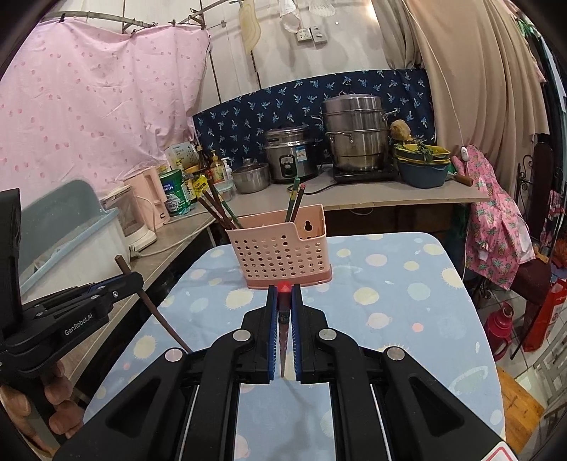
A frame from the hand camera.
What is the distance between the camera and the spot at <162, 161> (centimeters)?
About 101.6 centimeters.

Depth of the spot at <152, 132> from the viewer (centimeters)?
About 91.1 centimeters.

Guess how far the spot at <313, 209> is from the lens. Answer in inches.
About 16.8 inches.

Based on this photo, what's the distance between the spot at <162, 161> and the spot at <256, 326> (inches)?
About 48.4 inches.

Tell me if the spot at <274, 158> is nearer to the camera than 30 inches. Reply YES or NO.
NO.

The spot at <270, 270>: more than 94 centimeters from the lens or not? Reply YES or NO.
NO.

